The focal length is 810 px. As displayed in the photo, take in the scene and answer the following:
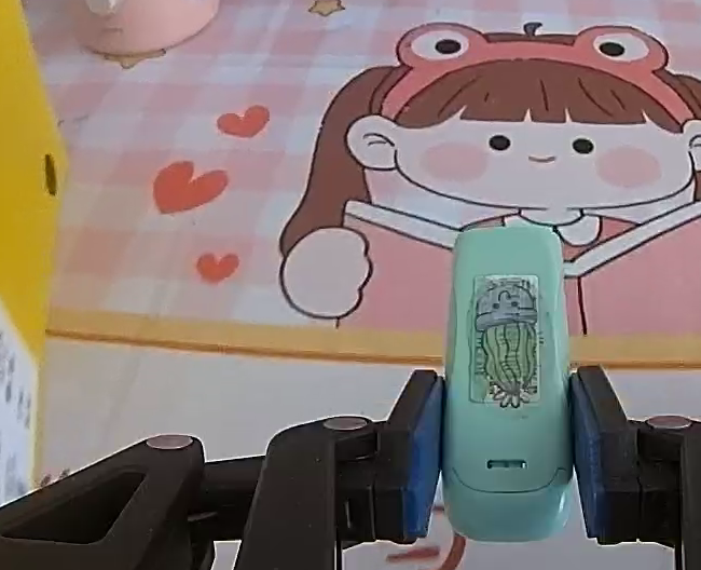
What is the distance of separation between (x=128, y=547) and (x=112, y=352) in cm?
21.7

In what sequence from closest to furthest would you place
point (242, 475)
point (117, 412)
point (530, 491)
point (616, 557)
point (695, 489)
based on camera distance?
point (695, 489) → point (242, 475) → point (530, 491) → point (616, 557) → point (117, 412)

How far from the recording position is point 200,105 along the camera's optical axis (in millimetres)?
381

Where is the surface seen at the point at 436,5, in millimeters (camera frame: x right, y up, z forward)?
(45, 155, 430)

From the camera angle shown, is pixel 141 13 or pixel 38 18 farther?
pixel 38 18

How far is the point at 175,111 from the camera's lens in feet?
1.242

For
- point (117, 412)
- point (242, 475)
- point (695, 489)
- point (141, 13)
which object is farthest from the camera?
point (141, 13)

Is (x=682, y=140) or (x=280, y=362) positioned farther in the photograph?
(x=682, y=140)

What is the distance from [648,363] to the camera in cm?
26.2

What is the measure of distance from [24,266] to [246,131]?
0.422ft

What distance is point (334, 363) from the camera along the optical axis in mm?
274

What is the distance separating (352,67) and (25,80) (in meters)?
0.166

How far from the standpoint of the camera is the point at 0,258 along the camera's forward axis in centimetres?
25.6

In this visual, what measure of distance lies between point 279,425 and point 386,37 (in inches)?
9.24

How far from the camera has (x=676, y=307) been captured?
0.907 ft

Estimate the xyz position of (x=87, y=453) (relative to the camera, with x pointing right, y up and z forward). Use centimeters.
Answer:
(-8.9, -5.7, 25.6)

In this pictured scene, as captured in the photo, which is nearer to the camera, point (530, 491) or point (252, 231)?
point (530, 491)

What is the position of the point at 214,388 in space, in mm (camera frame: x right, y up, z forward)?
(-47, -35, 272)

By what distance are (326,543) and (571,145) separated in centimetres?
29.5

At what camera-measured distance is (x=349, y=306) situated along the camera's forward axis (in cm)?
29.1

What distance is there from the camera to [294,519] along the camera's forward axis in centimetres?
8.3

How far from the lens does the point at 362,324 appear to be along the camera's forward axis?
0.936ft

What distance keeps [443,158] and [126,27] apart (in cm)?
19.0
